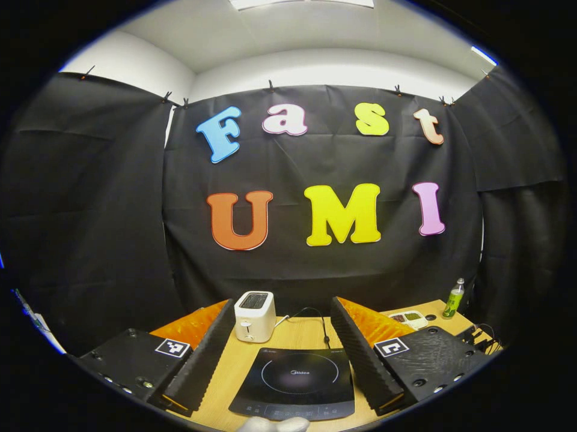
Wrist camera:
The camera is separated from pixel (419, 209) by 74.1 centimeters.
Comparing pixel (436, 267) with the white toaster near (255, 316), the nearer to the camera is the white toaster near (255, 316).
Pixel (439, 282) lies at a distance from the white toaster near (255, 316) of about 85.8 centimeters.
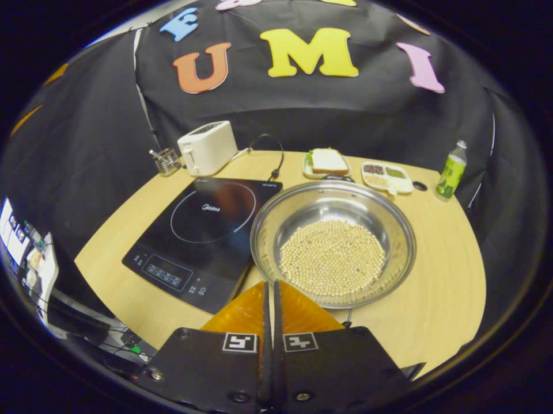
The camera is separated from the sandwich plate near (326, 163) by 53.6 centimeters.
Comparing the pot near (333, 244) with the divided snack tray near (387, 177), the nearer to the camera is the pot.
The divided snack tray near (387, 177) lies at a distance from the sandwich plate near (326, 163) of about 19.8 centimeters.
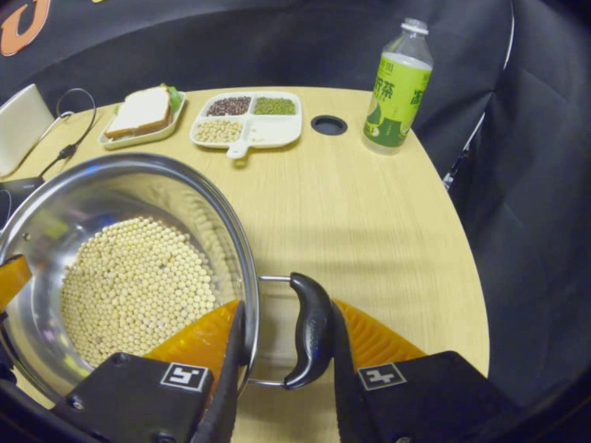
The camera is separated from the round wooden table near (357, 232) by 25.5 centimeters.
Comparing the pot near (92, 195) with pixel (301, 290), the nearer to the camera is pixel (301, 290).
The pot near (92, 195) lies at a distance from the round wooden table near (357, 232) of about 28.0 centimeters.
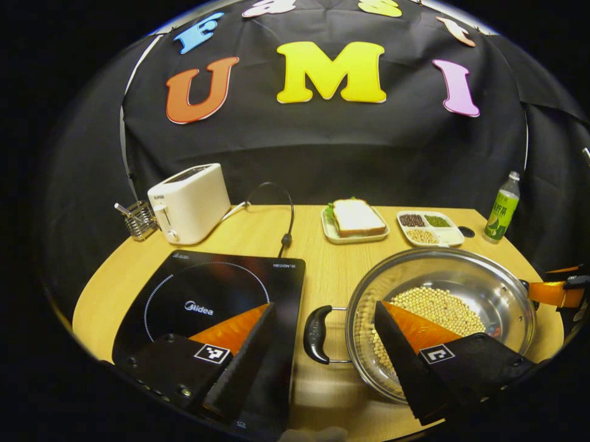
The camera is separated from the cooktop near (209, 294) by 22.9 centimeters.
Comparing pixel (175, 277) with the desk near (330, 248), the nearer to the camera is pixel (175, 277).
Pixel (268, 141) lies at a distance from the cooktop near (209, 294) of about 50.3 centimeters.
